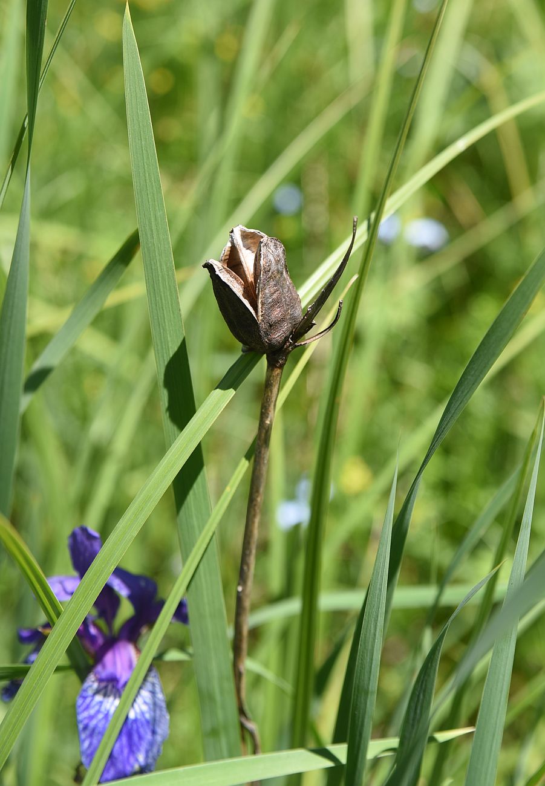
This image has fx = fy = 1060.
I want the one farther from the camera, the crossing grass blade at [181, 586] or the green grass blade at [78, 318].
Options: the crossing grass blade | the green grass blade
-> the green grass blade
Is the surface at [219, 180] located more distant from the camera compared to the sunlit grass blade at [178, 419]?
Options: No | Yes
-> Yes
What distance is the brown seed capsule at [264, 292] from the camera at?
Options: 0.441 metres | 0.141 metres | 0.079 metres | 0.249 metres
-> 0.249 metres
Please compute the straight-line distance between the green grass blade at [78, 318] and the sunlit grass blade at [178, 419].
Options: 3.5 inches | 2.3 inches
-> 2.3 inches
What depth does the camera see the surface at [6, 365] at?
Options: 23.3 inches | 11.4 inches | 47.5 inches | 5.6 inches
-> 11.4 inches
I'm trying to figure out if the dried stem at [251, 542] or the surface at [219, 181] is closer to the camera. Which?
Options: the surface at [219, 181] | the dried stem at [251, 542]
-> the dried stem at [251, 542]
